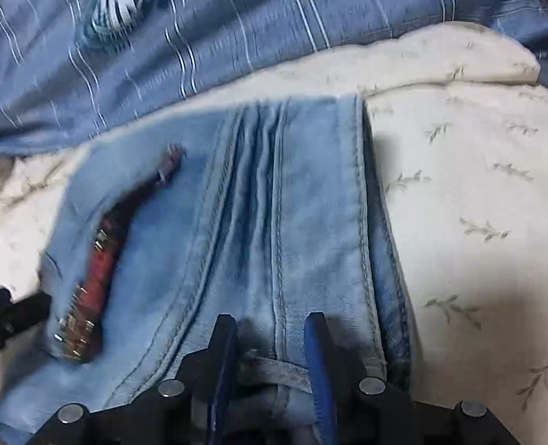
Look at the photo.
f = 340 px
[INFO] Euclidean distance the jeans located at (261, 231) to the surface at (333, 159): 0.05 meters
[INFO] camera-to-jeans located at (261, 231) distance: 0.15 meters
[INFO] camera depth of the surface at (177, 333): 0.12 meters
